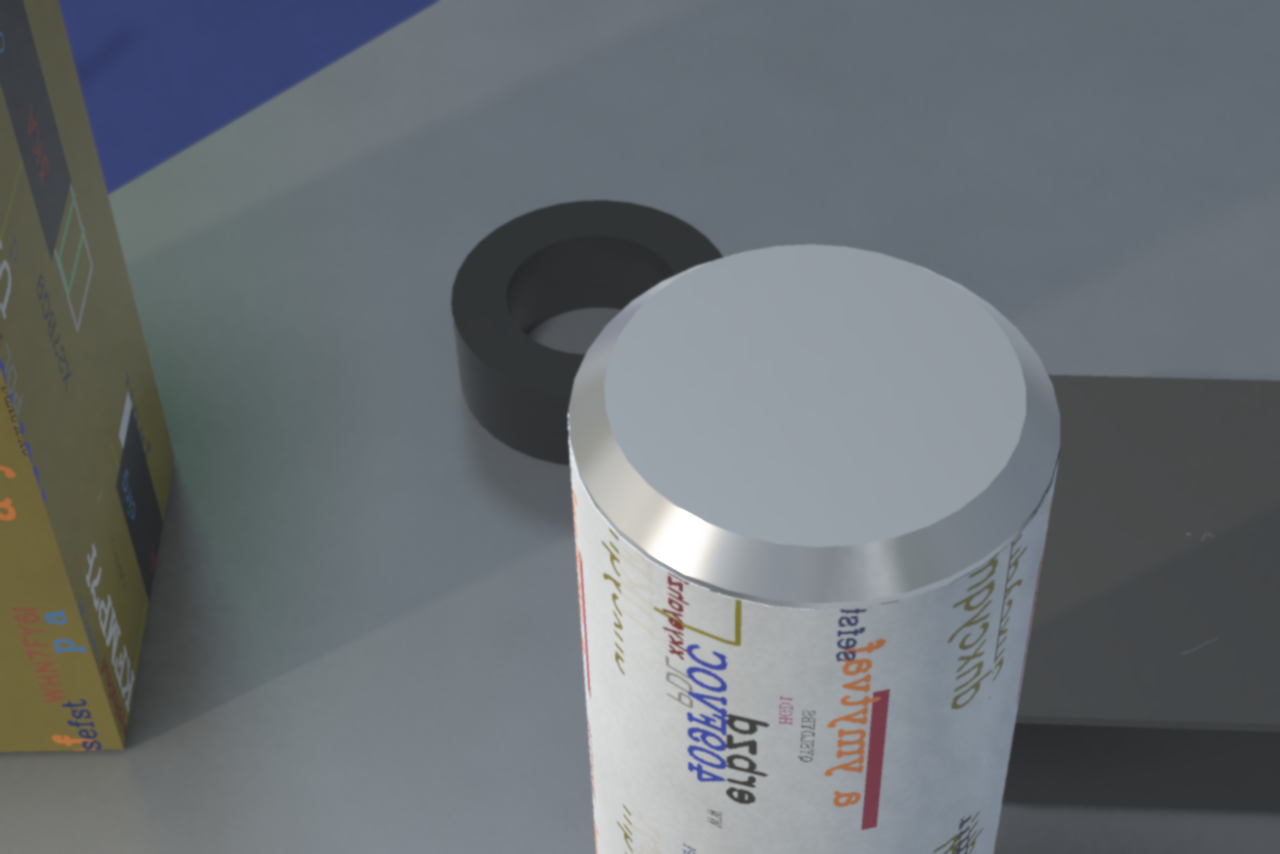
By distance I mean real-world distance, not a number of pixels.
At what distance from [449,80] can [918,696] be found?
283mm

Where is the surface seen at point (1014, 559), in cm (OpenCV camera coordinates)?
(3.9, 1.4, 23.7)

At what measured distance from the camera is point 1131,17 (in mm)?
506

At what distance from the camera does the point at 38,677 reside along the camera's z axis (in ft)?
1.18

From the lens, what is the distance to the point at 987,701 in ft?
0.83

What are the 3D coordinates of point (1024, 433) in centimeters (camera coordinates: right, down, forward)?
(4.0, 0.1, 23.8)

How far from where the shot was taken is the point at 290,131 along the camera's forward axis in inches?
19.09

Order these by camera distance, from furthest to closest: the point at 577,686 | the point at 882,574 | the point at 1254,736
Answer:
the point at 577,686
the point at 1254,736
the point at 882,574

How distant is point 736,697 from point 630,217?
0.21 meters

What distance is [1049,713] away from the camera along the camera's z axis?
349mm

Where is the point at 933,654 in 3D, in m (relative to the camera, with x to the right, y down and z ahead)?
(0.031, 0.024, 0.238)

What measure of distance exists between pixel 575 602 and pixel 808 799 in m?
0.15

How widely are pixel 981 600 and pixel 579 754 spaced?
148mm

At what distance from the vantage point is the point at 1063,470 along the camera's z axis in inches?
15.07

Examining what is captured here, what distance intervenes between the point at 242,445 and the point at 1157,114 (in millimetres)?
205

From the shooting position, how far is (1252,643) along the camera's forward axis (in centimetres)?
35.7

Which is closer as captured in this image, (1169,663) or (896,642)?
(896,642)

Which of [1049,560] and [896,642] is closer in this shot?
[896,642]

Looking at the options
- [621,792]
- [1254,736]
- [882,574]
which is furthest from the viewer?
[1254,736]

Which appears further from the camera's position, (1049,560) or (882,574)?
(1049,560)

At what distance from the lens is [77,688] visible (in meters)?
0.36

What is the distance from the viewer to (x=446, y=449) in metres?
0.42

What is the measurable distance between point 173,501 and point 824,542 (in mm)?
212
